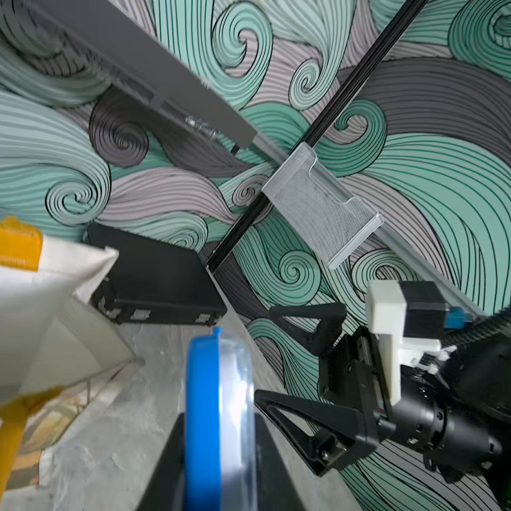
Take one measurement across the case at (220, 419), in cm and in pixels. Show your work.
Actual size ~ 1.8 cm
Endpoints: (185, 419), (254, 419)
Apparent size = 254 - 185 = 69 px
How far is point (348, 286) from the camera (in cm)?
70.6
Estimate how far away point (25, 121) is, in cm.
44.1
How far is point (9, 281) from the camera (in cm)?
23.9
